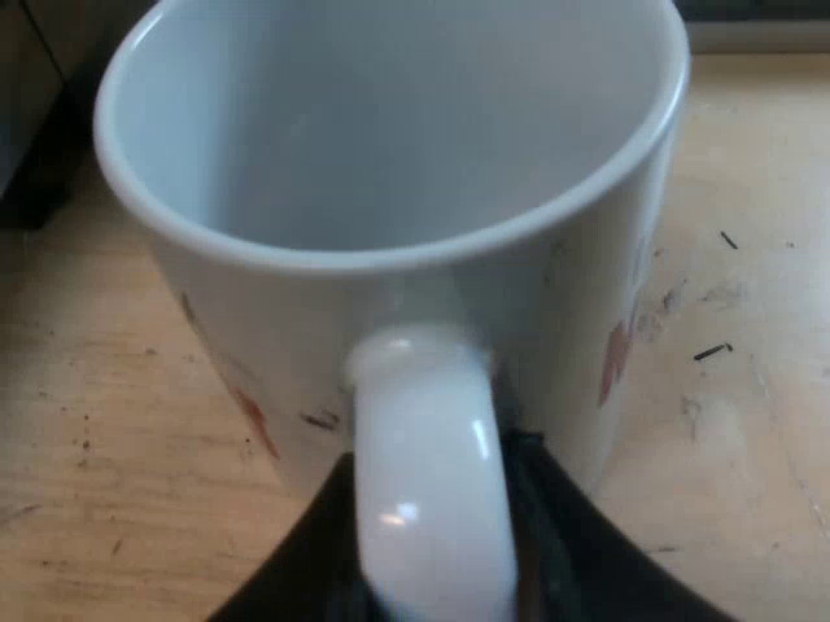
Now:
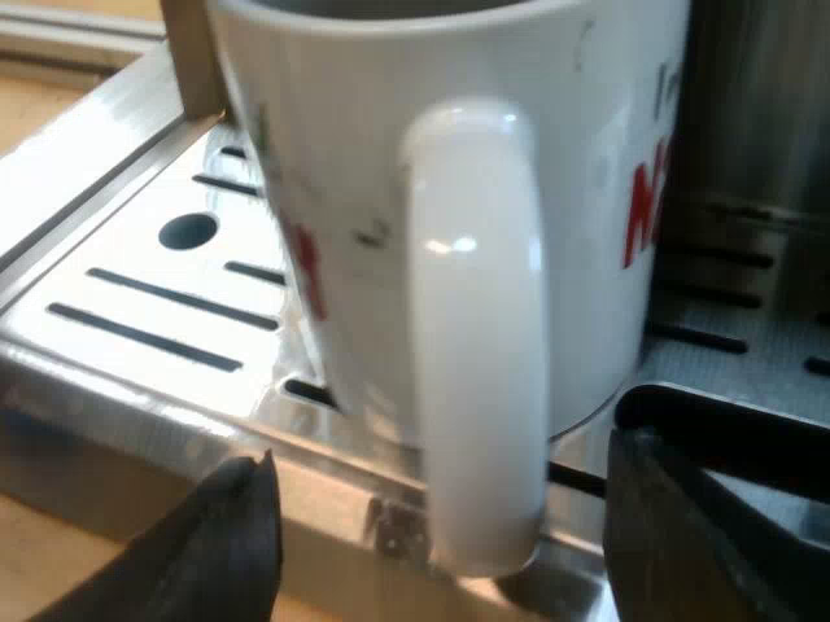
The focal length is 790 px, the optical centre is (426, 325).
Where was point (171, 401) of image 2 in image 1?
out of view
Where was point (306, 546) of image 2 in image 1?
out of view
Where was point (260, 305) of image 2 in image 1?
out of view
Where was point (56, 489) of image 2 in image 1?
out of view
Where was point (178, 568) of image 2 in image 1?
on the gripper
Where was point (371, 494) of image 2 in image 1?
out of view
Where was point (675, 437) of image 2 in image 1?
out of view
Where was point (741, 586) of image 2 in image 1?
on the gripper
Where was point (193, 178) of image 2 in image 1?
out of view
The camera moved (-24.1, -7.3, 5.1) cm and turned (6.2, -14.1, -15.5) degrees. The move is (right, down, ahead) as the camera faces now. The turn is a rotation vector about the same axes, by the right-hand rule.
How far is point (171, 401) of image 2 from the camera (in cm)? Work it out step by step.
Match in image 1: out of view, so can't triangulate
Estimated depth ≈ 19.6 cm
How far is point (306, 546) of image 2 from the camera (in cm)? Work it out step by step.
Match in image 1: out of view, so can't triangulate
Estimated depth ≈ 17.5 cm
